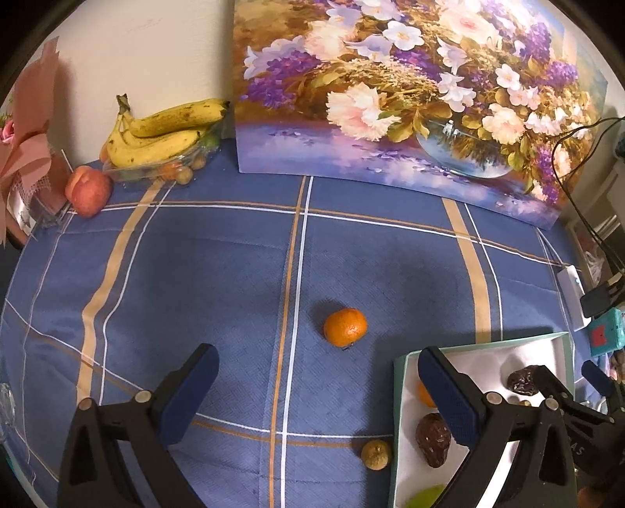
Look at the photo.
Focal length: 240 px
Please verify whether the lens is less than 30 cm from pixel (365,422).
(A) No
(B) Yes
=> (B) Yes
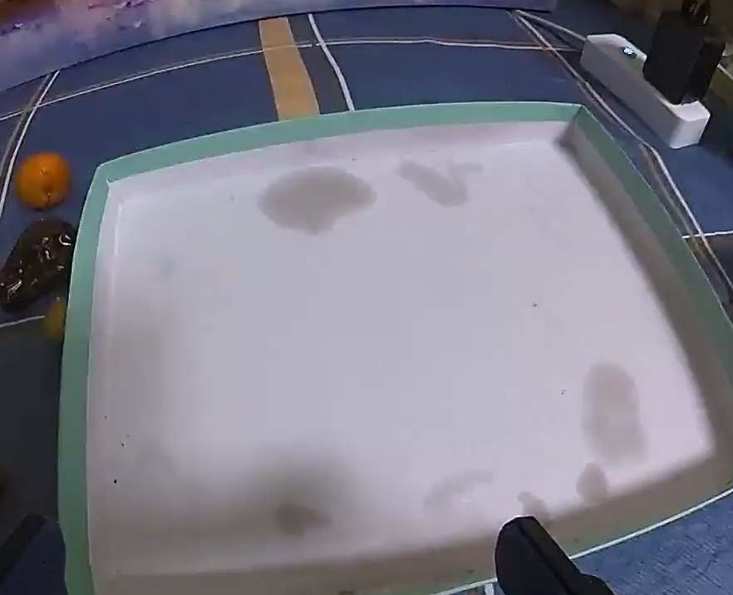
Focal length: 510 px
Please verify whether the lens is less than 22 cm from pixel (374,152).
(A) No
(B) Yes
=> (A) No
